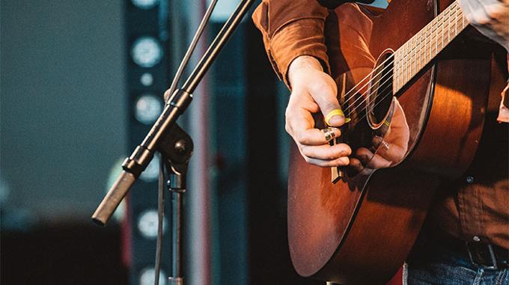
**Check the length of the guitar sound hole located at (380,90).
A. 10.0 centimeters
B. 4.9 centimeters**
A. 10.0 centimeters

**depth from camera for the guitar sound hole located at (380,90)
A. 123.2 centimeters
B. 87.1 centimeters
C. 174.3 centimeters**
A. 123.2 centimeters

